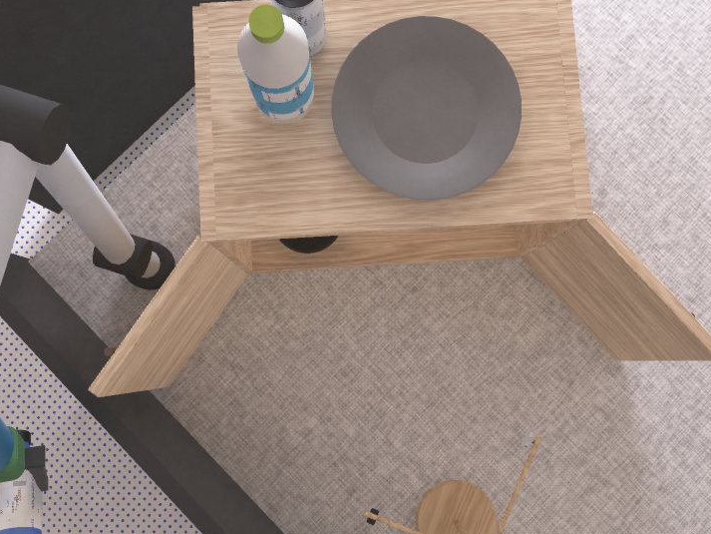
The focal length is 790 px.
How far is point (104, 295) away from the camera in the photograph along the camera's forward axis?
1165mm

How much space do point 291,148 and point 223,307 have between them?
37.5 cm

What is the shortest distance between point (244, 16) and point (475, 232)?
47.3 cm

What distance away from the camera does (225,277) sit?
1039 millimetres

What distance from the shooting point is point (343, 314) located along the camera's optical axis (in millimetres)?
1163

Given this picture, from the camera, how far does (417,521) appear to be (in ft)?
3.67

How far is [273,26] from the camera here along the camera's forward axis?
67.6cm

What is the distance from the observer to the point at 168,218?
1.18m

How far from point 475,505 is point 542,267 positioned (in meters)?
0.35

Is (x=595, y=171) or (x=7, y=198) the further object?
(x=595, y=171)

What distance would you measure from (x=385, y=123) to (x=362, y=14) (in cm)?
12.8

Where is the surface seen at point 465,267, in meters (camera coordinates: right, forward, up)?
(0.163, 1.172, -0.001)

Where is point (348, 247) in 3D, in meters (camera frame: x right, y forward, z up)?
(-0.010, 1.158, 0.029)

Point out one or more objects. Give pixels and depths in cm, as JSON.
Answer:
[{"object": "bottle", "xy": [276, 65], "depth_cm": 71.5}, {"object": "plate", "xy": [426, 108], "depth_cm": 85.9}]

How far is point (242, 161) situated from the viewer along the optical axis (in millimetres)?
855

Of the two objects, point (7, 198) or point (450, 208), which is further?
point (450, 208)

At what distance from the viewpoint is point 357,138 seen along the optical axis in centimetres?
84.6

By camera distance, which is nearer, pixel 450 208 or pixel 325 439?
pixel 450 208
